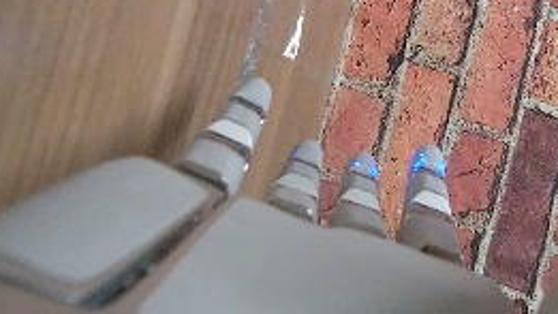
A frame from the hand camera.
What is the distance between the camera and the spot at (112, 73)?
~16.5 cm
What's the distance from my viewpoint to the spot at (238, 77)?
~26.1 cm
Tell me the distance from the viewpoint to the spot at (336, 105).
~51.9 cm
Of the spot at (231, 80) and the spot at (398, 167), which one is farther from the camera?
the spot at (398, 167)
